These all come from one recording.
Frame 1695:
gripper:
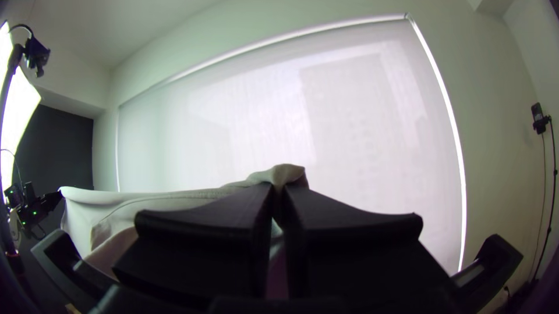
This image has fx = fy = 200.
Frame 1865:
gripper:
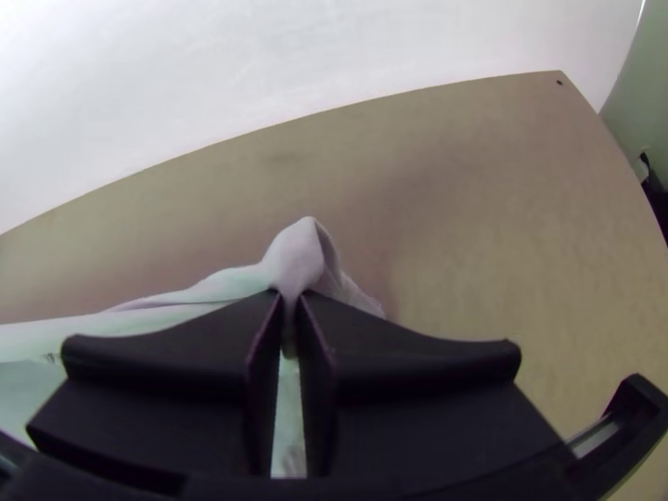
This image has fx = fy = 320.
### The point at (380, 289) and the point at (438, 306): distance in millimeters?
38

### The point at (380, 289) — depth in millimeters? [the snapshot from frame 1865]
194

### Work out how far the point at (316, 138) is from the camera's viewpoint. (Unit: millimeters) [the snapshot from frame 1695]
714

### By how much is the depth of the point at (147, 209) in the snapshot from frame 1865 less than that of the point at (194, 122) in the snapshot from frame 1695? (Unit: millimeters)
618

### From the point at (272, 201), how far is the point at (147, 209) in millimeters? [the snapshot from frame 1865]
116

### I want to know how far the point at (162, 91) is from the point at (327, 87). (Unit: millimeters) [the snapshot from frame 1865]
151

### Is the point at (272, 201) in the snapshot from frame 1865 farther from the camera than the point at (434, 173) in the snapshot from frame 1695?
Nope.

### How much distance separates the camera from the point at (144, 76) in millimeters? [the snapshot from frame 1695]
1027

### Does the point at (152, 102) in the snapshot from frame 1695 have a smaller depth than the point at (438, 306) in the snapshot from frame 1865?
Nope.

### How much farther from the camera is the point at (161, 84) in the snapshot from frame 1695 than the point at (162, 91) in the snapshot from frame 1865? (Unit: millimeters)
729

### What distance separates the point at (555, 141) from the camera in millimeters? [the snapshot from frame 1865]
211

